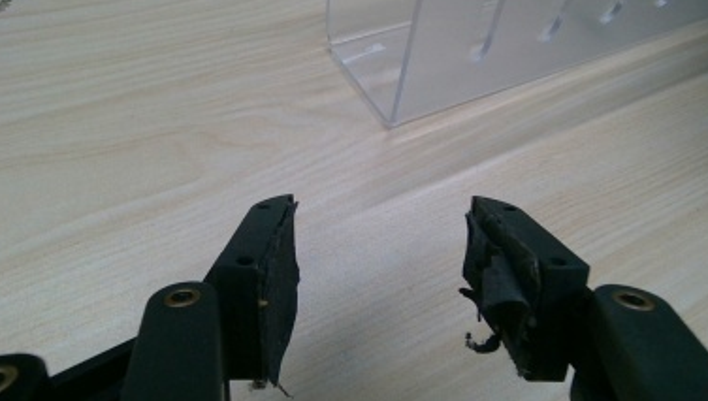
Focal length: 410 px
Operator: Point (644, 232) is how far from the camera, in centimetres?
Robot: Roughly 17.0 cm.
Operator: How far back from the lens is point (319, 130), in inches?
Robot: Roughly 7.3 in.
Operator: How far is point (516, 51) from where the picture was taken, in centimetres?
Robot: Roughly 18.6 cm.
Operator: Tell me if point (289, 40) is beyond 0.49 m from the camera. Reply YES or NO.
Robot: NO.
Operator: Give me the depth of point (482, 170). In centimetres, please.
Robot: Roughly 18.1 cm.
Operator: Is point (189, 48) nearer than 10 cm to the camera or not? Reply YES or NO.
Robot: NO.
